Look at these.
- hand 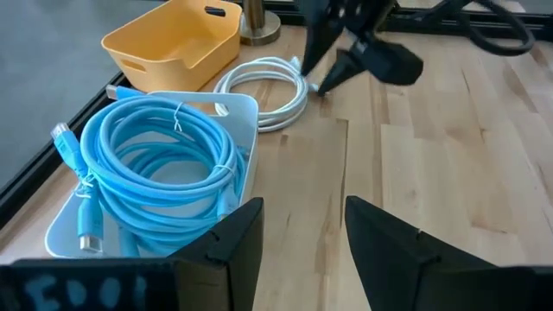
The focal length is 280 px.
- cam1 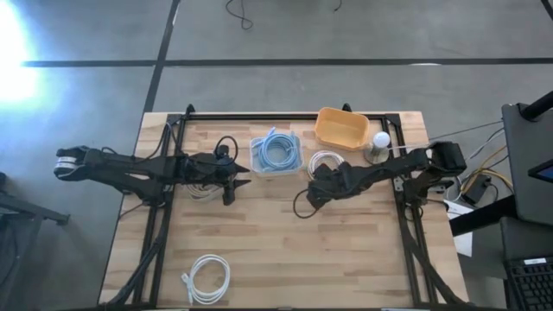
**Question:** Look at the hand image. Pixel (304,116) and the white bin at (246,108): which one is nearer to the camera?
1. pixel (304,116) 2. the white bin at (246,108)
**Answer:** 2

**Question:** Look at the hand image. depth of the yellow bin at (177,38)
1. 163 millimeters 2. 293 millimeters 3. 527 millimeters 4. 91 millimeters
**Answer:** 3

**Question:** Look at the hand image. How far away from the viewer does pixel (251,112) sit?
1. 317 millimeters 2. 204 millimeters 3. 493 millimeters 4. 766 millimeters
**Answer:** 1

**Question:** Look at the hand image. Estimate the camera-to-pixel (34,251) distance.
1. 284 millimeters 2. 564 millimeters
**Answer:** 1

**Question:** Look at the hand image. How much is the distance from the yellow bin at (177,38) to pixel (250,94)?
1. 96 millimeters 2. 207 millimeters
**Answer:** 2

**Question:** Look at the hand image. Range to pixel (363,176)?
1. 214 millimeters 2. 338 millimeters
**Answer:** 2

